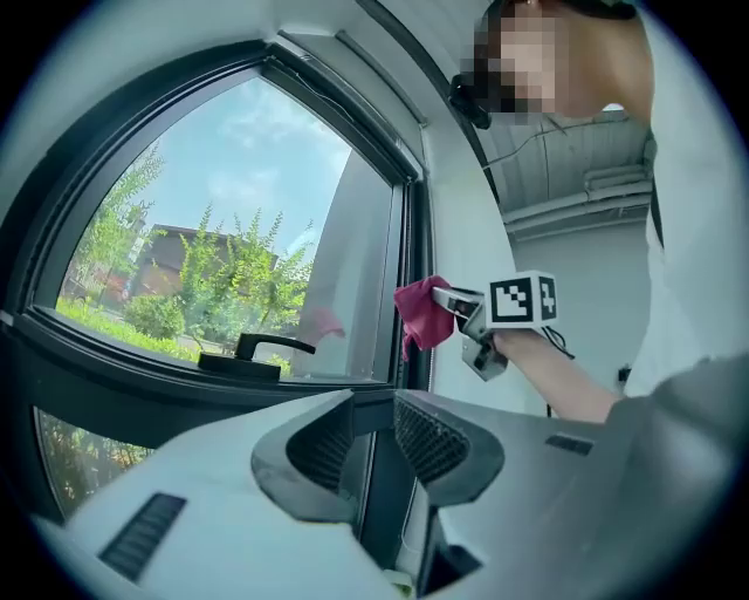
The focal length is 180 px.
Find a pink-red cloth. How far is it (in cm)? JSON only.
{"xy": [427, 324], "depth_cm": 30.5}
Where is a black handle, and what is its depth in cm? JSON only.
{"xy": [248, 342], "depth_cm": 21.9}
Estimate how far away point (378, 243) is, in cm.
57.9
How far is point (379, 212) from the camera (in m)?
0.597
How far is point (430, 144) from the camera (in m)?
0.716
